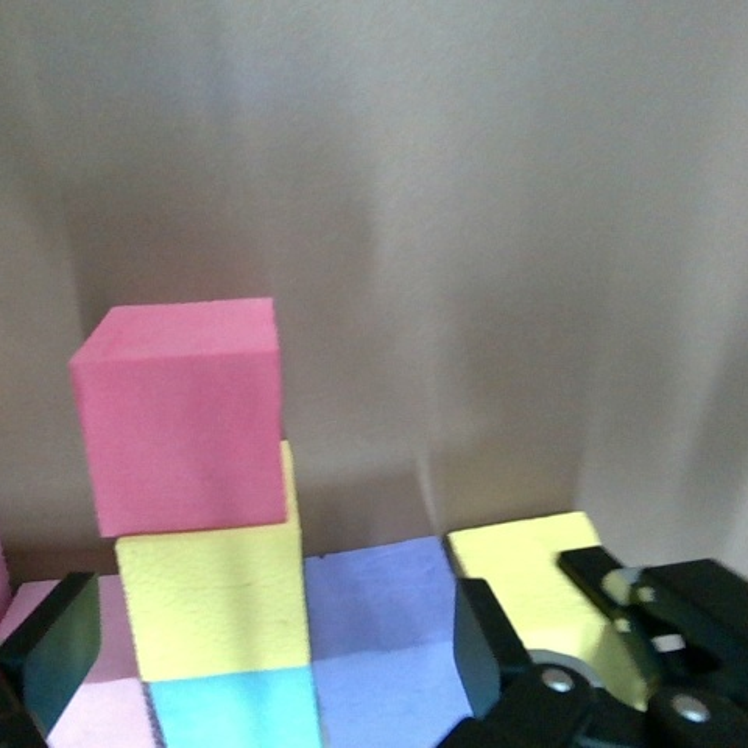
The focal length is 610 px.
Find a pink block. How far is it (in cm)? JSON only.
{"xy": [175, 381], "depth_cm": 16.3}
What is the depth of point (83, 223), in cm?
21.0
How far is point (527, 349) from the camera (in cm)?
24.1
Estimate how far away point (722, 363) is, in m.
0.25
